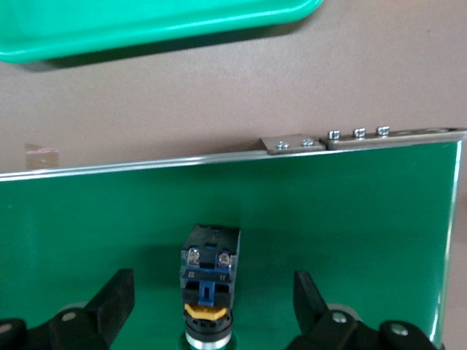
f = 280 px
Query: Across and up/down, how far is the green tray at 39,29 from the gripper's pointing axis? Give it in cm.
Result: Left by 14.0cm / up by 16.6cm.
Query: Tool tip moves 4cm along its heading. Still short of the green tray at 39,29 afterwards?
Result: Yes.
